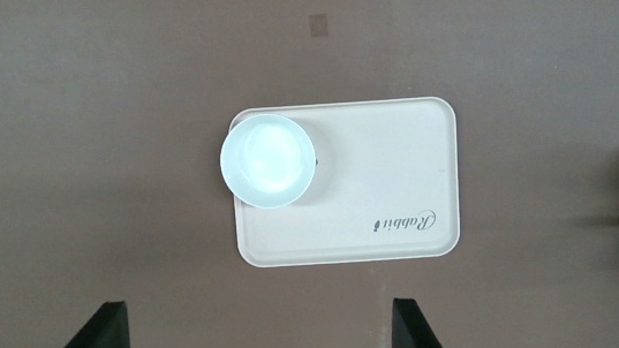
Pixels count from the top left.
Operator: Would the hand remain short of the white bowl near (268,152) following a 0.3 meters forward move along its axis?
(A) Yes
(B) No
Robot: A
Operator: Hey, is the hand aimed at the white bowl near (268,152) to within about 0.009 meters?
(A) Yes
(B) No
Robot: B
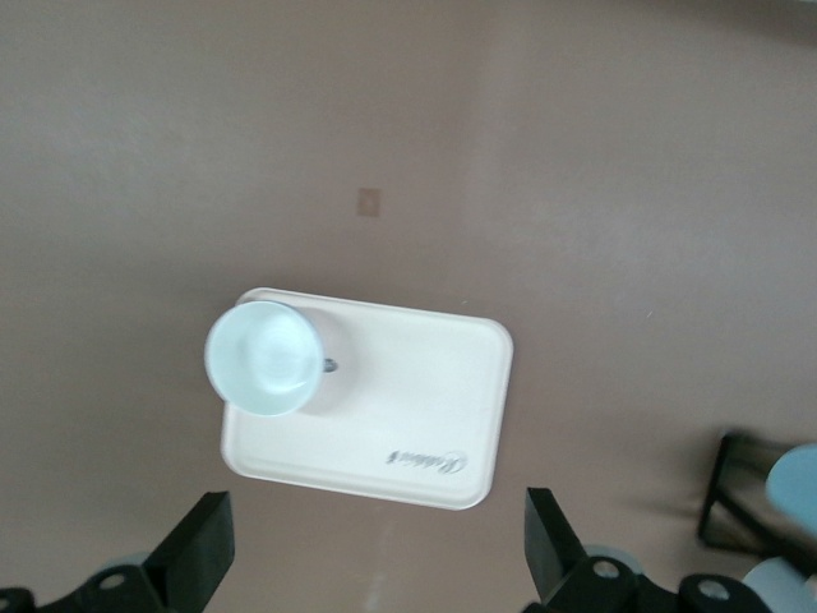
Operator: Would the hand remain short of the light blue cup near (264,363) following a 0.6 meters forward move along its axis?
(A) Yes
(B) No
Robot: B
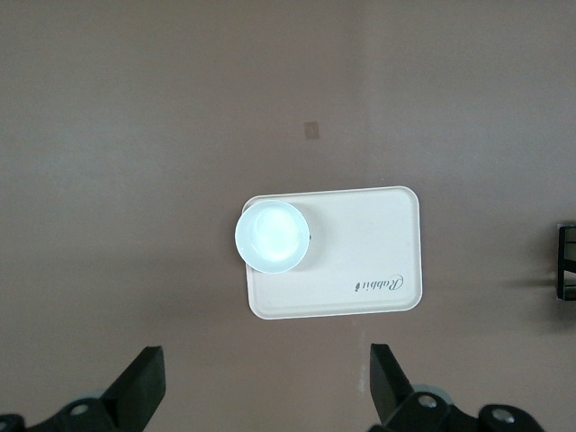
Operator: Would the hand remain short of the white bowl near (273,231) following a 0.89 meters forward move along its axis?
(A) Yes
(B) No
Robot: B
